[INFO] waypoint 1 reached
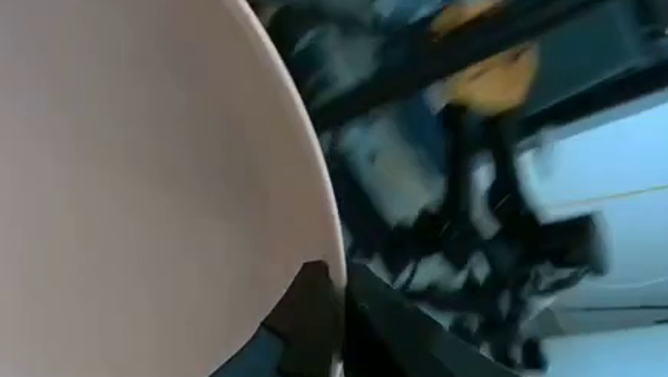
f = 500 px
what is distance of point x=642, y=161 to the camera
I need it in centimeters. 256.2 cm
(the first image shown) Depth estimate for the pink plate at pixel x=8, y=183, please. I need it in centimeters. 13.7 cm
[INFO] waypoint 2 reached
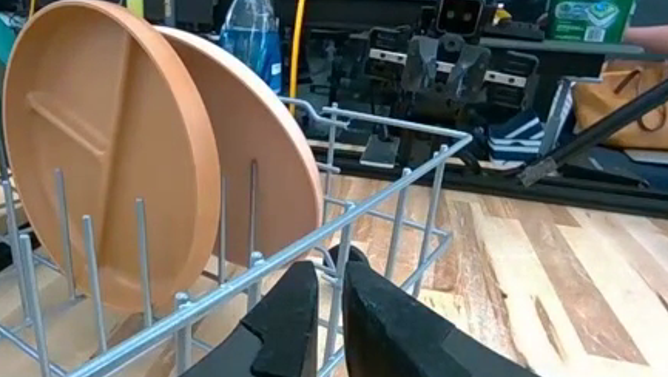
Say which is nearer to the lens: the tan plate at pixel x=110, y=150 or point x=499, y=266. the tan plate at pixel x=110, y=150
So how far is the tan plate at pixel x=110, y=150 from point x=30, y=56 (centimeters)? 8.0 cm
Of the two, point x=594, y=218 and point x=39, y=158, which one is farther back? point x=594, y=218
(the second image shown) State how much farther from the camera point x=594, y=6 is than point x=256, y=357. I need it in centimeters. 96.4 cm
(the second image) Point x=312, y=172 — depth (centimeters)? 25.8 cm
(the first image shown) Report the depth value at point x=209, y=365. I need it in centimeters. 14.0 cm
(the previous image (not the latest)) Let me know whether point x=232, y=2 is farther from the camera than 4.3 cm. yep
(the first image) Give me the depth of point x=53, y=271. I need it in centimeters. 14.4 cm
